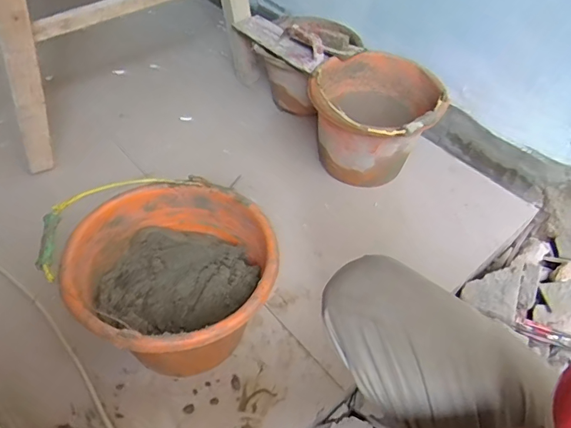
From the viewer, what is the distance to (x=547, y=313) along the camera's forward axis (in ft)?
2.821

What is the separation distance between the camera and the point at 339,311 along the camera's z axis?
1.504 ft

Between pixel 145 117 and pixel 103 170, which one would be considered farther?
pixel 145 117

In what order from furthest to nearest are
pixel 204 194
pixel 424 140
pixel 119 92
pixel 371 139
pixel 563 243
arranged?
pixel 119 92, pixel 424 140, pixel 563 243, pixel 371 139, pixel 204 194

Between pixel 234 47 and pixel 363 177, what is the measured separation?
553mm

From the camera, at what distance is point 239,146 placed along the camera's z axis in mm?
1113

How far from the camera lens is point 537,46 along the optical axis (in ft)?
2.539

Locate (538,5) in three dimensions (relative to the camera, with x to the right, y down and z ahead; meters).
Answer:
(0.387, -0.319, 0.686)

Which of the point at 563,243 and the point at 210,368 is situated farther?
the point at 563,243

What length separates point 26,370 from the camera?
2.338 ft

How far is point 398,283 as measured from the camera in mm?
460

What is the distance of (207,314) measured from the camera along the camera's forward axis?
64.3 centimetres

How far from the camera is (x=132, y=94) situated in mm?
1201

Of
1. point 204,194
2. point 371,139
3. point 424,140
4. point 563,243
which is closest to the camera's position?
point 204,194

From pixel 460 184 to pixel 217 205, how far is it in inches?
23.12

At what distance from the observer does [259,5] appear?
1.413m

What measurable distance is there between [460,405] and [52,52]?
134.7 cm

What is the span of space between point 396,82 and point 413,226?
333 millimetres

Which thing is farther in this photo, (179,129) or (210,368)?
(179,129)

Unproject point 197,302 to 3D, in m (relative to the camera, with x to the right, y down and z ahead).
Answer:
(-0.132, 0.133, 0.671)

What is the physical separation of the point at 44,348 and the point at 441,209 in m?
0.801

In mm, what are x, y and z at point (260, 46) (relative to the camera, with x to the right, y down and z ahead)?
(-59, -393, 1049)

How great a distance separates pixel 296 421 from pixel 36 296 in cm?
47.2
